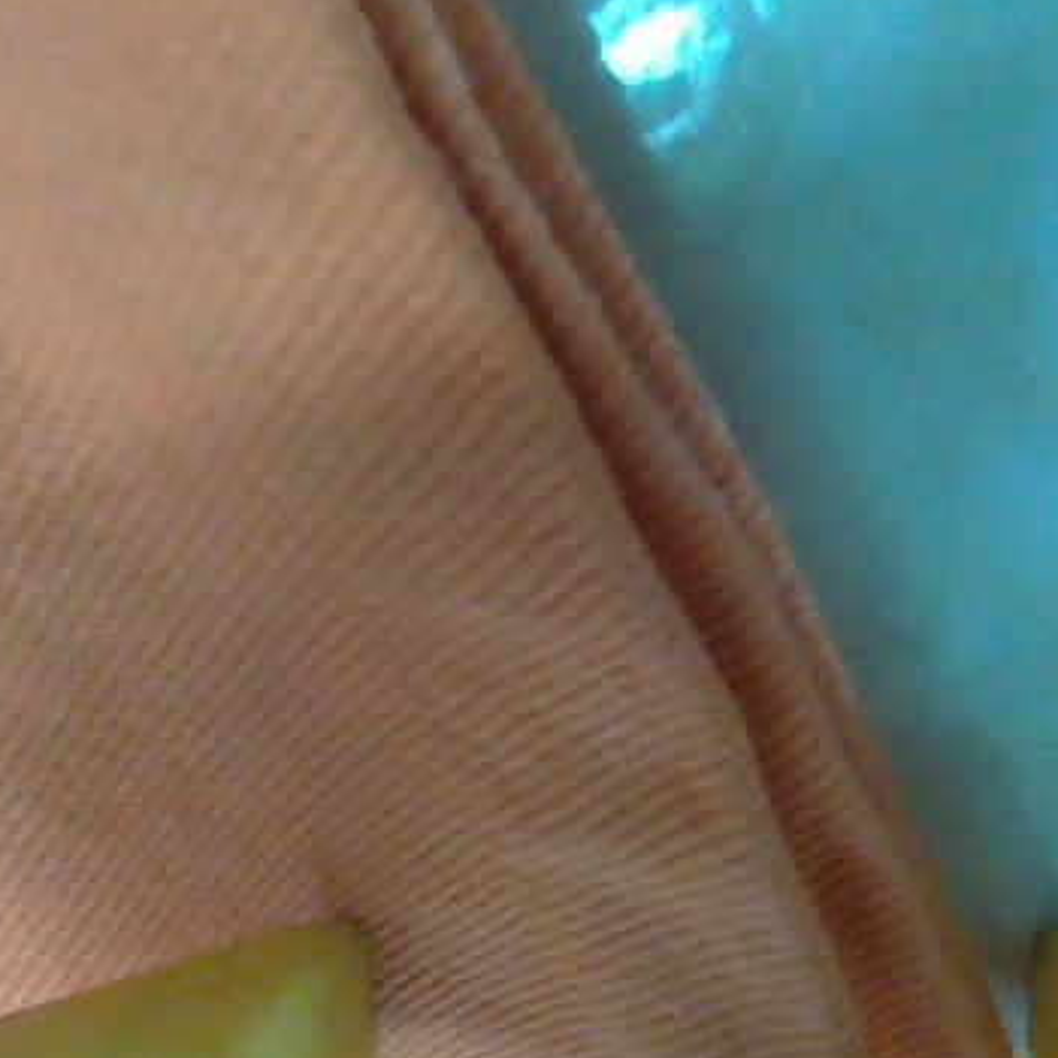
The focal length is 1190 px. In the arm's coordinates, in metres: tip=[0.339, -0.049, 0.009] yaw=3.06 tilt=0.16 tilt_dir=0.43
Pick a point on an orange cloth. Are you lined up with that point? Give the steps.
Orange cloth: at (258, 536)
Going straight down, the gripper lands at: (706, 982)
Error right in the picture ≈ -0.027 m
Error up in the picture ≈ 0.040 m
Picture right, in the arm's axes = (cos(yaw), sin(yaw)) = (cos(3.06), sin(3.06)) = (-0.997, 0.082)
Picture up, in the arm's axes = (-sin(yaw), cos(yaw)) = (-0.082, -0.997)
Move = error right × picture right + error up × picture up = -0.027 × (-0.997, 0.082) + 0.040 × (-0.082, -0.997) = (0.024, -0.042) m
New position = tip + move = (0.339, -0.049) + (0.024, -0.042) = (0.363, -0.091) m
Length of the move = √(0.024² + (-0.042)²) = 0.048 m
Lined up (within 0.02 m)? 0.048 ≥ 0.02, so no
